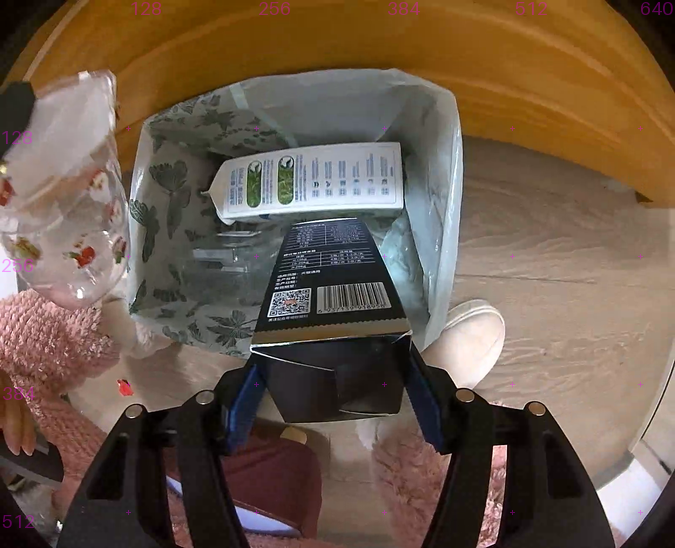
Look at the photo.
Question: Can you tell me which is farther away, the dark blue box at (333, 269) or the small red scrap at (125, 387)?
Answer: The small red scrap.

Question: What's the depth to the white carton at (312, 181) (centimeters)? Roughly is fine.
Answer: 24 centimetres.

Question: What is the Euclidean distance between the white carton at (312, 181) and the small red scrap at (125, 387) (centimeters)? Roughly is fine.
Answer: 67 centimetres.

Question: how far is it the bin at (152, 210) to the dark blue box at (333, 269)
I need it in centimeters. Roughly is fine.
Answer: 19 centimetres.

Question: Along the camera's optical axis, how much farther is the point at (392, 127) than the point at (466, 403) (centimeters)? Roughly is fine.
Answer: 13 centimetres.

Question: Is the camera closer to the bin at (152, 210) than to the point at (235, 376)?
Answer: No.

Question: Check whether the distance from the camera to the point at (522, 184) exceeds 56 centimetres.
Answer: No.

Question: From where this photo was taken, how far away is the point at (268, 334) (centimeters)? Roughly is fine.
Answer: 10 centimetres.

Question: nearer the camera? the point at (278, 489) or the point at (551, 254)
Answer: The point at (278, 489).

